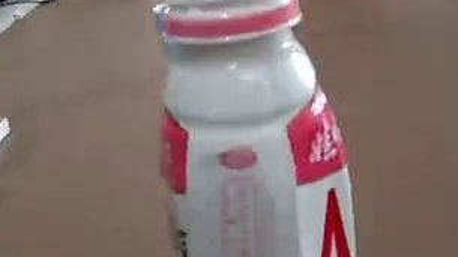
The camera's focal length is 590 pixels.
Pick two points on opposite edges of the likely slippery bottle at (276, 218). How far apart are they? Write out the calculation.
Real size ≈ 5.6 cm
Edge pixels: (173, 234), (351, 208)
Apparent size = √((351 - 173)² + (234 - 208)²) = 180 px
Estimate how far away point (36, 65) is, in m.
0.84
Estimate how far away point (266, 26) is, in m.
0.15
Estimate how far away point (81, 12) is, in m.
1.17
